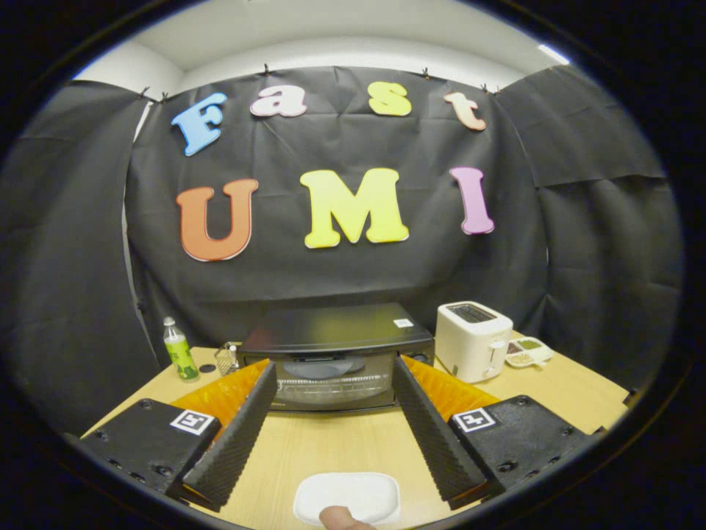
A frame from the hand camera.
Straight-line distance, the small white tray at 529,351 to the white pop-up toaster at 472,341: 266 mm.
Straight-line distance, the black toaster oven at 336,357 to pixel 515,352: 508 mm.
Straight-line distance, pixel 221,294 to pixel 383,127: 928 mm.
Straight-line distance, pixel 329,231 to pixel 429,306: 441 mm.
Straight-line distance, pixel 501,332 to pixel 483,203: 629 mm.
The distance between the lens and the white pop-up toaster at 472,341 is 416 mm.
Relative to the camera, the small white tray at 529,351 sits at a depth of 479 mm.
